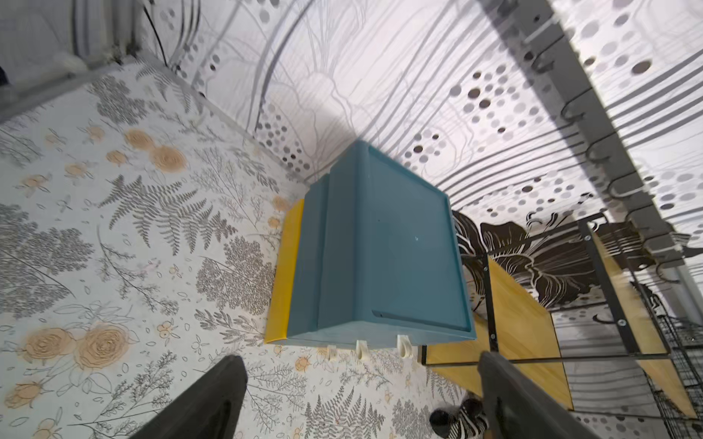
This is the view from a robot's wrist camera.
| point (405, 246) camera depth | 30.1 centimetres |
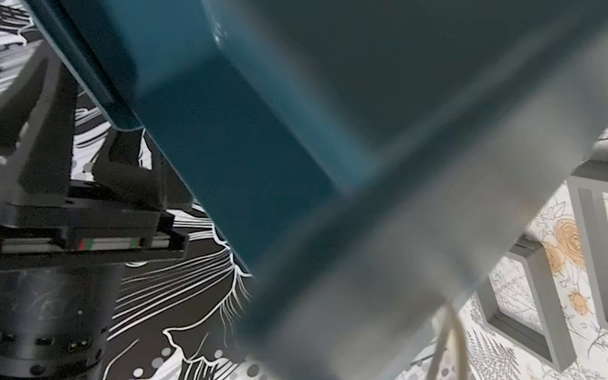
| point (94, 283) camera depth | 26.1 centimetres |
